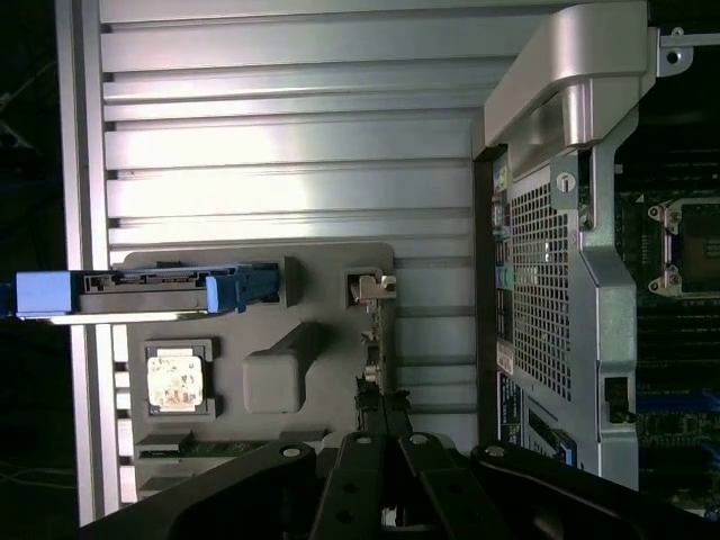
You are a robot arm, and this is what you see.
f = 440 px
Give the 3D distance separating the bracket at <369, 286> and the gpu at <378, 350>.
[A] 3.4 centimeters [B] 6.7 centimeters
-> [B] 6.7 centimeters
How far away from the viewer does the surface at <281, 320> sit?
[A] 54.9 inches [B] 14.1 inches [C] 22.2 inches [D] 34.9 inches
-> [B] 14.1 inches
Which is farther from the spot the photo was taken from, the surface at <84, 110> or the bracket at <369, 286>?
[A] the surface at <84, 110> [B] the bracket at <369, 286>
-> [A] the surface at <84, 110>
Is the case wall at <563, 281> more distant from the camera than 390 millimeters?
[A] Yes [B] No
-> [B] No
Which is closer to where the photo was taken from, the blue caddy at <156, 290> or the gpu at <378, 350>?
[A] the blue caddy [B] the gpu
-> [A] the blue caddy
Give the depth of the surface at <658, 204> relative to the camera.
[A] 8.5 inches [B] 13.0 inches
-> [B] 13.0 inches
